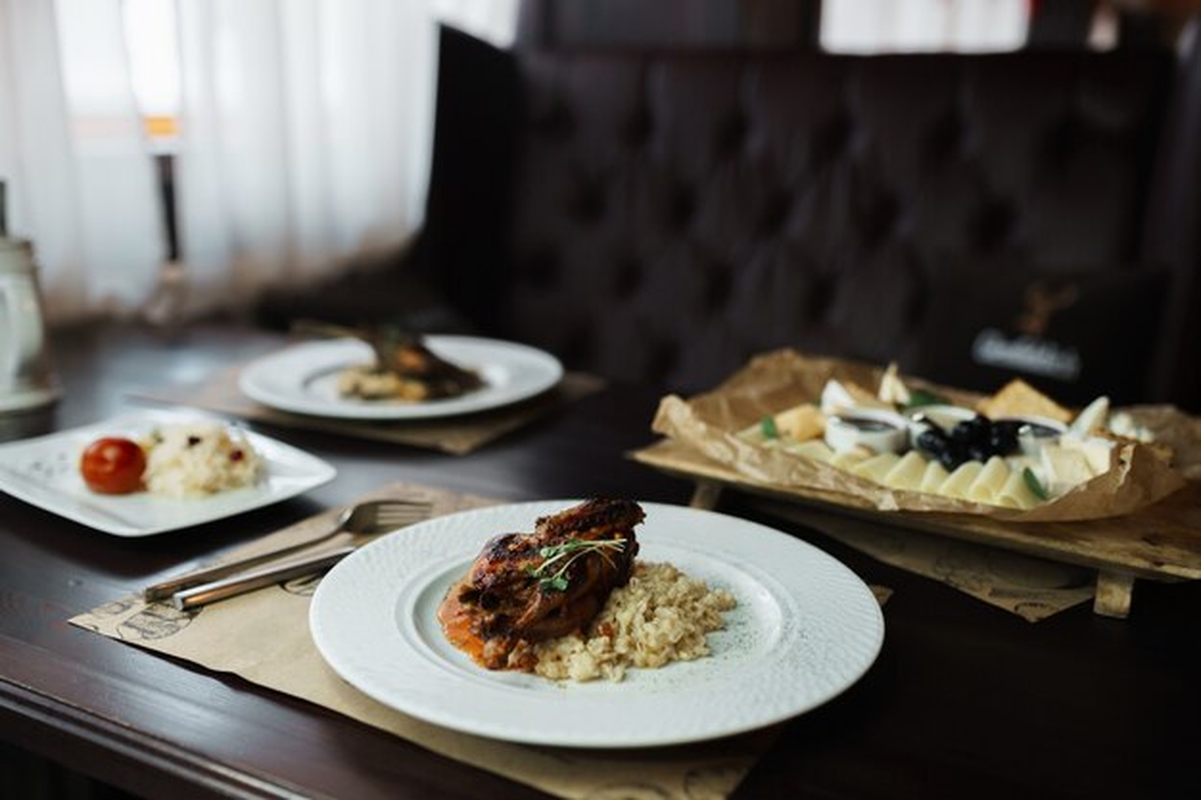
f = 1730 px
is the paper placemat located at [376, 430] further away than 3000 millimetres from cam
(yes/no) No.
please estimate depth for the white ceramic dish located at [649, 708]
Tell me briefly. About 839 millimetres from the camera.
which one is more distant the roasted meat with sauce located at [541, 582] or the fork
Tell me briefly. The farther one is the fork.
What's the depth of the parchment paper located at [795, 469] in this frame? Tell me briefly. Around 1079 millimetres.
Need to know if point [689, 451] is further from the camera than the rice side dish located at [639, 628]. (yes/no) Yes.
Depth reading at point [10, 282]? Tell me briefly. Roughly 1293 millimetres from the viewpoint.
Camera distance of point [1048, 112]? Tell me briefly. The depth is 1790 millimetres.
Point [390, 680] is how far from the camera? Tell me briefly. Looks like 851 millimetres.
